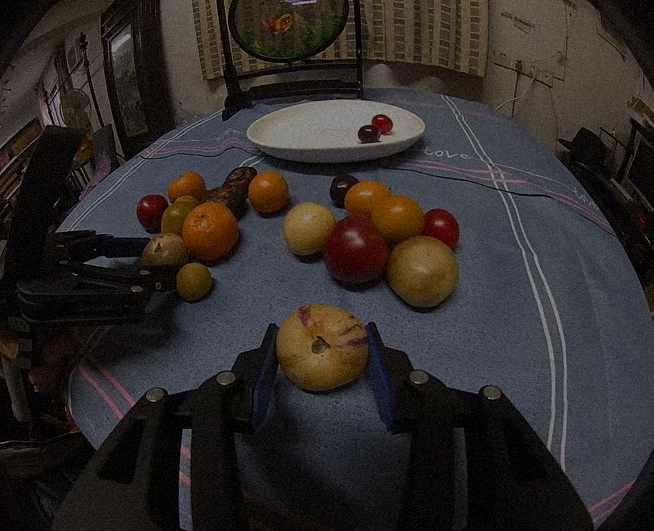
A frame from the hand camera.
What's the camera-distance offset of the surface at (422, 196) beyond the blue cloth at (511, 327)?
Around 97 millimeters
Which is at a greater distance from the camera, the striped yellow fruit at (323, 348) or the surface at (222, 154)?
The surface at (222, 154)
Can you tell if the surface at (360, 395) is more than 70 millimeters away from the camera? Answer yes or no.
Yes
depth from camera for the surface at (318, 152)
Around 243 millimeters
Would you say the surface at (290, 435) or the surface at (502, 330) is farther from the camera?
The surface at (502, 330)
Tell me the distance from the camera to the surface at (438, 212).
Around 169 millimeters
